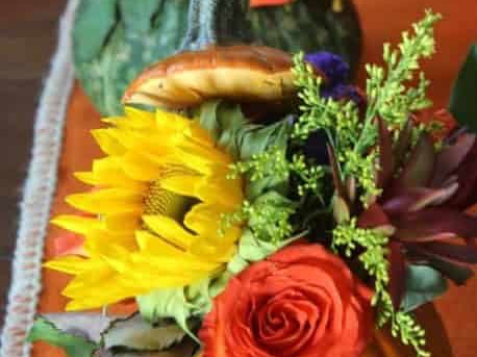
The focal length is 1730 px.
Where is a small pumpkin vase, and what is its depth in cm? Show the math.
Pixel: (162, 27)
Edges: (73, 33), (358, 19)
Size in the image = √((358 - 73)² + (33 - 19)²) = 285 px
Real size ≈ 15.7 cm
Depth = focal length × real size / size in the image = 1730 × 15.7 / 285 = 95.3 cm
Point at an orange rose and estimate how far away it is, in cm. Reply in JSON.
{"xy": [287, 327], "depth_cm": 66.1}
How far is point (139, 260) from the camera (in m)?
0.656
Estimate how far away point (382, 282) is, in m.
0.668
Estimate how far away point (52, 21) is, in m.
1.126
